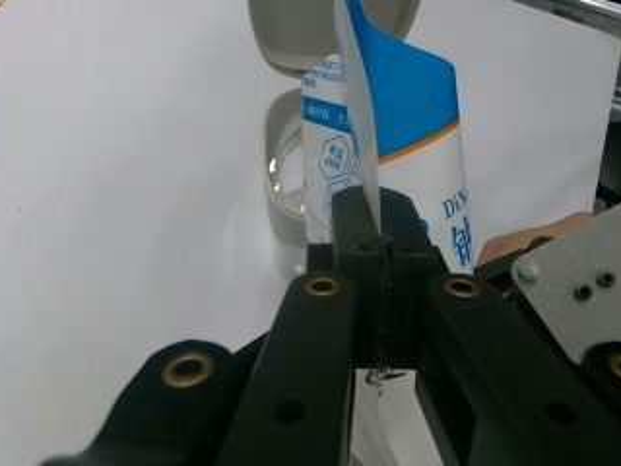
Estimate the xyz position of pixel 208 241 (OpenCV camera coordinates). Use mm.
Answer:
(-68, 6, 288)

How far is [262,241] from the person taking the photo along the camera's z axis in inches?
11.38

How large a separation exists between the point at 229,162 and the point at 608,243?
0.252 m

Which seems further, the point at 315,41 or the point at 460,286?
the point at 315,41

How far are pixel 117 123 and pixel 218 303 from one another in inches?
6.36

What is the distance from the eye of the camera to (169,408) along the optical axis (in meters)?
0.055

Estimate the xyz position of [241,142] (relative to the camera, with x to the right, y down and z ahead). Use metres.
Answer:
(-0.051, -0.067, 0.319)

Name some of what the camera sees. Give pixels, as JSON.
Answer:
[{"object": "clear jar", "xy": [286, 185]}]

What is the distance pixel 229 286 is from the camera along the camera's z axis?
10.89 inches

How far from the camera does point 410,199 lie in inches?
4.82

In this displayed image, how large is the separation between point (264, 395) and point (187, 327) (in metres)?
0.225

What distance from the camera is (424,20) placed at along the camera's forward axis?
37.4 cm

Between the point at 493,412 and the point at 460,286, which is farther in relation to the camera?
the point at 460,286

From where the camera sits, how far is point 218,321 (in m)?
0.268

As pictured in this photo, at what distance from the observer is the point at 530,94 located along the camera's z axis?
34.6 centimetres

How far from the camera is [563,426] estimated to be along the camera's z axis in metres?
0.048

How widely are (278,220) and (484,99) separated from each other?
24.2 cm
